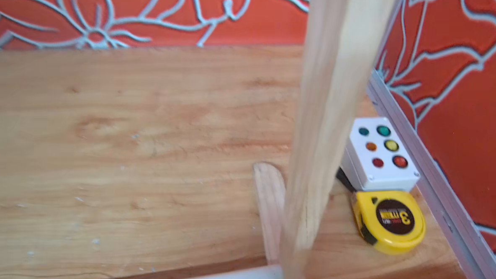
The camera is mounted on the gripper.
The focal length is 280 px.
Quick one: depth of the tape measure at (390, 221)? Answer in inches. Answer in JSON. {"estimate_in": 10}
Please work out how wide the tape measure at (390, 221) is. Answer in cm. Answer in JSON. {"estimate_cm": 6}
